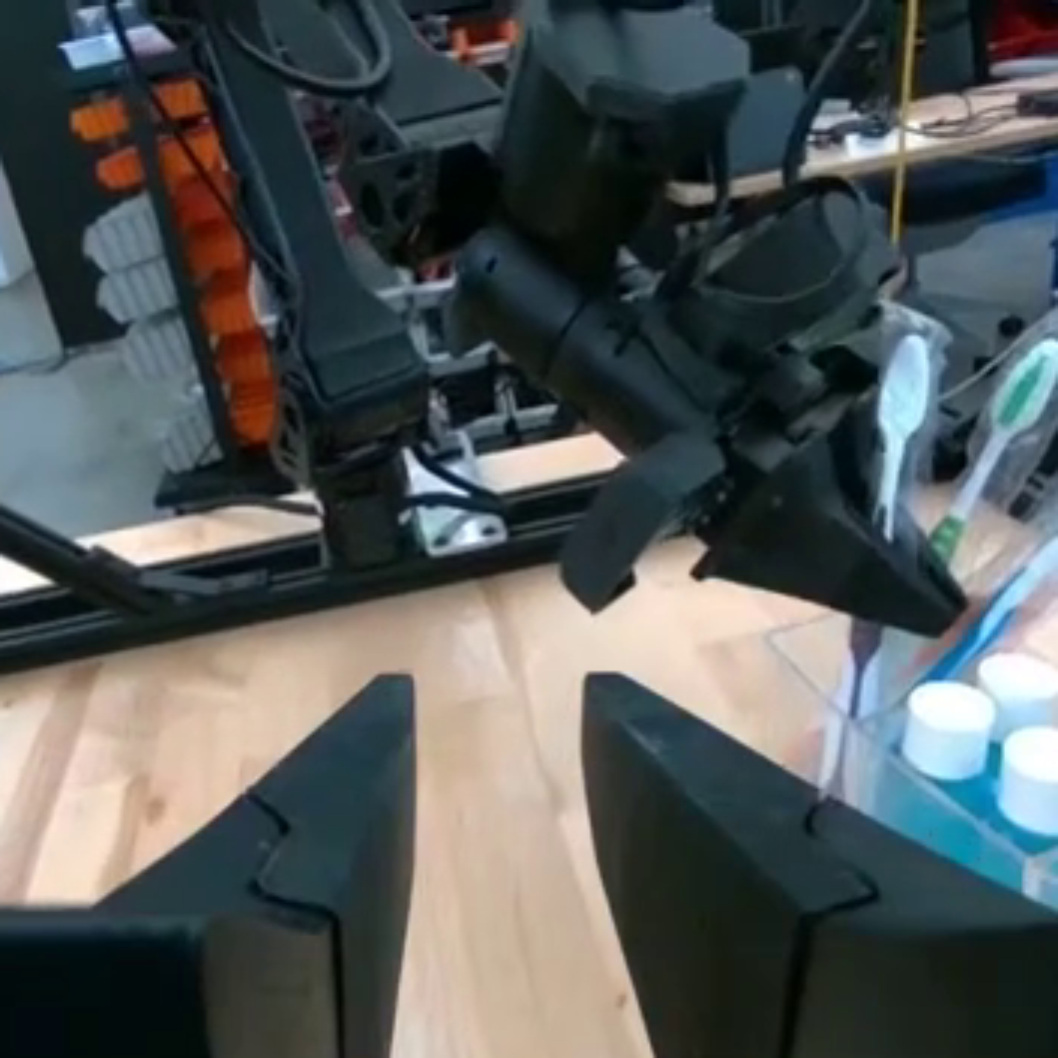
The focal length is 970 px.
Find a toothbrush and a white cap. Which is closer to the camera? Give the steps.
Toothbrush: pixel (1029, 385), depth: about 31.5 cm
White cap: pixel (1047, 780), depth: about 25.7 cm
Depths: 25.7 < 31.5
Closer: white cap
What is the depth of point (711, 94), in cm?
28.1
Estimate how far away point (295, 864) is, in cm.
6.3
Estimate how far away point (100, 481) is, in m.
3.00
